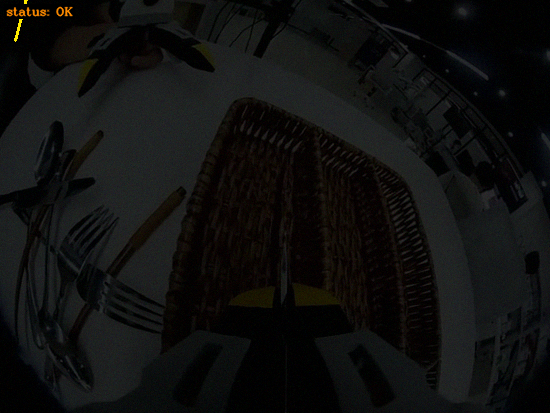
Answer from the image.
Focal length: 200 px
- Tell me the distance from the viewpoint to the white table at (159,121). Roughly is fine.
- Approximately 17 cm.
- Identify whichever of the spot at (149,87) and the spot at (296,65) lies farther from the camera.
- The spot at (296,65).
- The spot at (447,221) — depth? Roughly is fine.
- Approximately 44 cm.
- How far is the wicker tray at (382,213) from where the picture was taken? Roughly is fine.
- Approximately 18 cm.
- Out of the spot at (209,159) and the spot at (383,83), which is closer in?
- The spot at (209,159).
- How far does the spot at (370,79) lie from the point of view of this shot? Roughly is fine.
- Approximately 310 cm.
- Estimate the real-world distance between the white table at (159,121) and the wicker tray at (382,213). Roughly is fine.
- Approximately 26 cm.
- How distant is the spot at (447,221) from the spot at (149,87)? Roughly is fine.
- Approximately 79 cm.
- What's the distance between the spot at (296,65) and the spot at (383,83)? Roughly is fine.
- Approximately 198 cm.
